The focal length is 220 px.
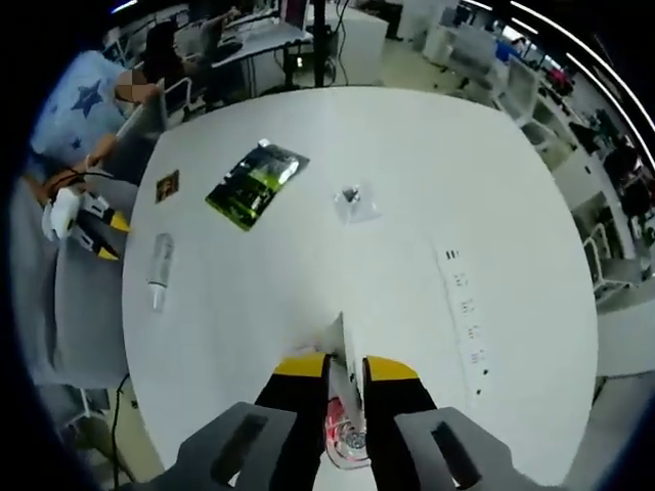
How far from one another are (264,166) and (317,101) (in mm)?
225

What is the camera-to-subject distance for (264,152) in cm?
33.8

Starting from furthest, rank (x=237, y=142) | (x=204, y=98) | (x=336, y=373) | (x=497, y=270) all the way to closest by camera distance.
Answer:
(x=204, y=98) → (x=237, y=142) → (x=497, y=270) → (x=336, y=373)

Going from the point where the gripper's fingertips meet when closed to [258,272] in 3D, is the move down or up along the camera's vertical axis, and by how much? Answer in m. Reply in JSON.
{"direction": "up", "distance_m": 0.033}

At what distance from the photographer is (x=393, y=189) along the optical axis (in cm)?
33.1

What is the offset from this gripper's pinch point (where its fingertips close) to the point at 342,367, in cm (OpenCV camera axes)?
(-1.1, 0.0, -2.9)

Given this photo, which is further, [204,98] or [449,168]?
[204,98]

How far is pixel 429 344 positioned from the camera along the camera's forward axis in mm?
262

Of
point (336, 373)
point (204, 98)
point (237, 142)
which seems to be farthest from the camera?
point (204, 98)

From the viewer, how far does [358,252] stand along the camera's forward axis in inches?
11.60

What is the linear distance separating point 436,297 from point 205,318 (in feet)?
1.074

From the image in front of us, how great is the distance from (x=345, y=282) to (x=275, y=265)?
9.6cm

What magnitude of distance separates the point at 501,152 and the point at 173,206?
0.759 meters

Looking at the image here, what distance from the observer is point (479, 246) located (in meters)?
0.312

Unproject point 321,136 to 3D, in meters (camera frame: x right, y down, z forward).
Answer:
(-0.035, -0.224, 0.360)

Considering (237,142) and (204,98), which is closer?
(237,142)

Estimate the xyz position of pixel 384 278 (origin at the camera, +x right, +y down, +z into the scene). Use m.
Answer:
(0.058, 0.030, 0.286)

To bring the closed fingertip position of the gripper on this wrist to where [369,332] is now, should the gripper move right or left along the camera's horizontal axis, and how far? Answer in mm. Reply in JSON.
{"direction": "right", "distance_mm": 26}

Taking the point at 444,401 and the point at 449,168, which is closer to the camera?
the point at 444,401

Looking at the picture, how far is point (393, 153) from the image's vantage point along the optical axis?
35.6 cm

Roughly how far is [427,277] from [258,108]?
493mm

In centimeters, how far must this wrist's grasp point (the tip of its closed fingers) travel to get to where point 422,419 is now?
8.1

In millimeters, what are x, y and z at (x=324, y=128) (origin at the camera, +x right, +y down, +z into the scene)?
(-31, -248, 368)

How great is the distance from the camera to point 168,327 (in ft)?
0.789

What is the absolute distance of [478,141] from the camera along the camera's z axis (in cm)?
40.3

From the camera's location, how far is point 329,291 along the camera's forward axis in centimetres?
27.6

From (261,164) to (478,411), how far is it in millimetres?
550
